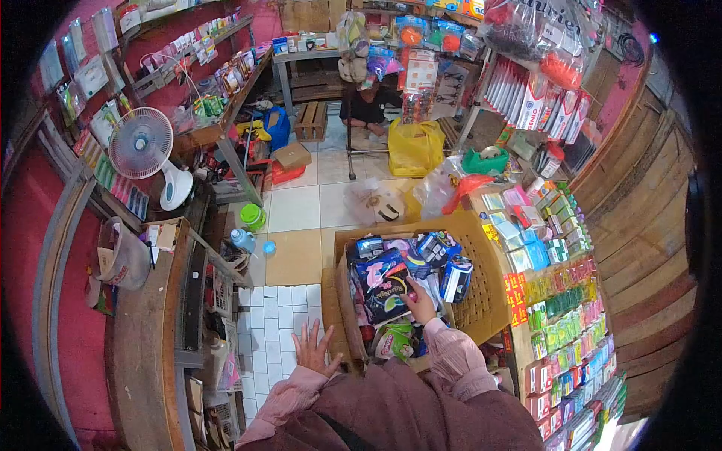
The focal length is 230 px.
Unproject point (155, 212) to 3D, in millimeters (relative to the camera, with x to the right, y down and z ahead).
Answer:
(-1113, -69, 951)

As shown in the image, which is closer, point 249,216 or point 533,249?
point 533,249

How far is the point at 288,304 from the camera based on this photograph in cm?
135.3

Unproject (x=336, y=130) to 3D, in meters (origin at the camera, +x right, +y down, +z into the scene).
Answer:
(-0.141, -0.882, 2.013)

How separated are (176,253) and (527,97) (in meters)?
1.253

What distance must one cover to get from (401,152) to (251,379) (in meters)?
1.879

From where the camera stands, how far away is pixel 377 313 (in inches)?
22.40

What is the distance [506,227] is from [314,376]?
75.6cm

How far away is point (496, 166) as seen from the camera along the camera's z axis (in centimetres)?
78.6

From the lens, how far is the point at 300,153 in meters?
1.830

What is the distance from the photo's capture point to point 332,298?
3.149ft

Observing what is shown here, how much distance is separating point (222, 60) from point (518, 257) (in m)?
2.376

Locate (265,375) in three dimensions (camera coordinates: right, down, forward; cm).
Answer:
(-52.1, 91.3, 110.7)

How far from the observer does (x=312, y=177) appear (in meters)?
1.809

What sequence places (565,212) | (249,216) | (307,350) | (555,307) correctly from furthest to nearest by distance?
(249,216) → (565,212) → (555,307) → (307,350)

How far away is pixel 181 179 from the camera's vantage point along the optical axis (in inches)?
38.89

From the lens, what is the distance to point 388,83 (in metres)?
2.355

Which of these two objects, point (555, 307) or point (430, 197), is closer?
point (555, 307)

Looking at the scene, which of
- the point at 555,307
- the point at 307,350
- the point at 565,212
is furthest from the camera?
the point at 565,212

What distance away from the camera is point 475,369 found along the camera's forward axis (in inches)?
13.54

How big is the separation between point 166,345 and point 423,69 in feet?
6.073

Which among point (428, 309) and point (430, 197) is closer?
point (428, 309)

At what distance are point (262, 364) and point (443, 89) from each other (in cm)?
211.9
